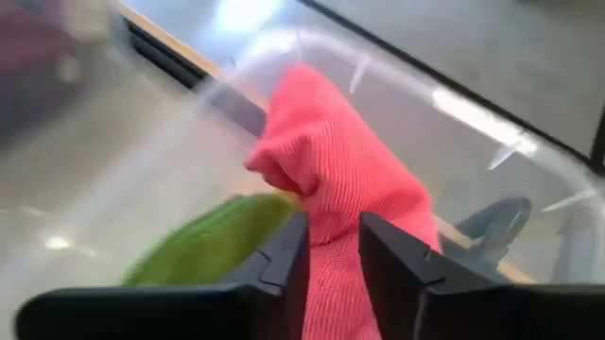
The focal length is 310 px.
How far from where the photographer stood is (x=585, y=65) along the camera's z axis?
5.668ft

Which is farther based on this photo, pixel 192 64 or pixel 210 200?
pixel 192 64

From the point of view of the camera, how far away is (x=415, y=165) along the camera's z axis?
33.2 centimetres

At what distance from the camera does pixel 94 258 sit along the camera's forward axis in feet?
0.800

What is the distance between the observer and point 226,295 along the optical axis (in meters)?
0.035

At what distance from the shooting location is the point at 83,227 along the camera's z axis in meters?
0.254

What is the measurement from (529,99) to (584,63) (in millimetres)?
566

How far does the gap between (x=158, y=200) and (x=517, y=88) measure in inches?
71.88

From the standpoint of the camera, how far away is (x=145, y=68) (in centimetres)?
34.2

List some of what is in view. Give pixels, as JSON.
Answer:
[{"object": "pink towel", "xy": [350, 179]}, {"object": "bin", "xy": [454, 98]}]

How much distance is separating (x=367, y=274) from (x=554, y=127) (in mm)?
1817

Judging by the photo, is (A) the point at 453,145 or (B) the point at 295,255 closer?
(B) the point at 295,255

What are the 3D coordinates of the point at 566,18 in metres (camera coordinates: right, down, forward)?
(1.660, -0.969, 1.927)

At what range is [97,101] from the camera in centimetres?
31.4

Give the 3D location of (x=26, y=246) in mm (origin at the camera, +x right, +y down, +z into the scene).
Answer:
(-222, 60, 242)

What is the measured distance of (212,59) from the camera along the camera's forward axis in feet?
1.177

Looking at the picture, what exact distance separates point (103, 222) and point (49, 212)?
4.6 cm

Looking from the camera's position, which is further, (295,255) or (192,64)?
(192,64)
